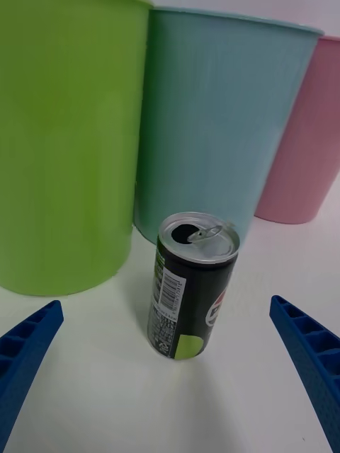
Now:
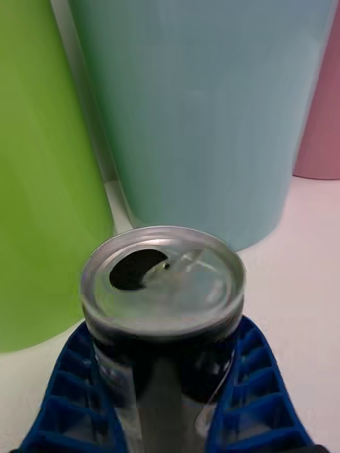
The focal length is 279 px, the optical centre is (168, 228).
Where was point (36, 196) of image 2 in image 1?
[113, 184]
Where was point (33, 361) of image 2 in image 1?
[67, 304]
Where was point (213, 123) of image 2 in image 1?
[217, 165]
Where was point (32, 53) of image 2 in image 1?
[136, 108]
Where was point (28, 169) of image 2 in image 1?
[116, 167]
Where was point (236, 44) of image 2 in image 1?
[237, 127]
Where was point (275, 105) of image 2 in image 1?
[252, 162]
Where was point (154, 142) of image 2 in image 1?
[178, 169]
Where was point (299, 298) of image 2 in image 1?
[253, 287]
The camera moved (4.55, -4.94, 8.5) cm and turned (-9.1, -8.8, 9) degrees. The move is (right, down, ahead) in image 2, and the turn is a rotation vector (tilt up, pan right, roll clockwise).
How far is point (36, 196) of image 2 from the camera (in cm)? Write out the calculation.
Match in image 1: (113, 184)
Lens distortion: small
Corrected for the turn = (113, 184) rotated by (9.1, 8.8, -9) degrees = (145, 145)
Parallax in x = 145 - 36 = 109 px
Pixels from centre = 145 - 168 = -23 px
Depth = (focal length × move right - pixels from centre × move ahead) / parallax = (279 × 4.55 - (-23) × 8.5) / 109 = (1269.45 - (-195.5)) / 109 = 1464.95 / 109 = 13.4 cm
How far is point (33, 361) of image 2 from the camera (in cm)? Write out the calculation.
Match in image 1: (67, 304)
Lens distortion: small
Corrected for the turn = (67, 304) rotated by (9.1, 8.8, -9) degrees = (124, 267)
Parallax in y = 267 - 361 = -94 px
Pixels from centre = 267 - 228 = 39 px
Depth = (focal length × move down - pixels from centre × move ahead) / parallax = (279 × (-4.94) - 39 × 8.5) / (-94) = (-1378.26 - 331.5) / (-94) = -1709.76 / (-94) = 18.2 cm
